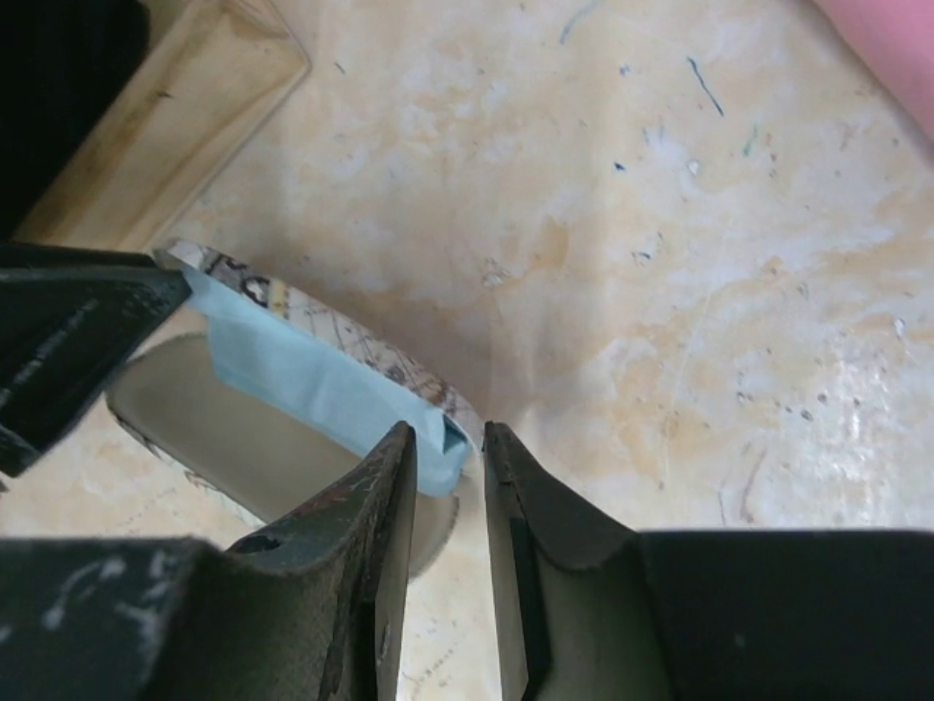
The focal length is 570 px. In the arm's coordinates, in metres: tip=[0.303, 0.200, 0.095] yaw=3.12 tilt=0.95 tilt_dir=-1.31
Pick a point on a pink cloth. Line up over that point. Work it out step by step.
Pink cloth: pixel (890, 32)
Going straight down, the gripper lands at: (530, 412)
Offset right in the image ≈ 0.114 m
Offset up in the image ≈ 0.114 m
Image right, in the arm's axes = (cos(yaw), sin(yaw)) = (cos(3.12), sin(3.12)) = (-1.000, 0.022)
Image up, in the arm's axes = (-sin(yaw), cos(yaw)) = (-0.022, -1.000)
Move = offset right * image right + offset up * image up = 0.114 * (-1.000, 0.022) + 0.114 * (-0.022, -1.000) = (-0.117, -0.111) m
Goal = tip + move = (0.303, 0.200) + (-0.117, -0.111) = (0.186, 0.089) m
Distance to move = sqrt((-0.117)^2 + (-0.111)^2) = 0.161 m
Already lined up (within 0.02 m)? 0.161 >= 0.02, so no
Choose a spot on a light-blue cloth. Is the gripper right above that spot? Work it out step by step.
Light-blue cloth: pixel (267, 358)
Going straight down, the gripper lands at: (530, 412)
Offset right in the image ≈ -0.110 m
Offset up in the image ≈ 0.021 m
Image right, in the arm's axes = (cos(yaw), sin(yaw)) = (cos(3.12), sin(3.12)) = (-1.000, 0.022)
Image up, in the arm's axes = (-sin(yaw), cos(yaw)) = (-0.022, -1.000)
Move = offset right * image right + offset up * image up = -0.110 * (-1.000, 0.022) + 0.021 * (-0.022, -1.000) = (0.110, -0.023) m
Goal = tip + move = (0.303, 0.200) + (0.110, -0.023) = (0.413, 0.177) m
Distance to move = sqrt(0.110^2 + (-0.023)^2) = 0.112 m
Lined up (within 0.02 m)? 0.112 >= 0.02, so no
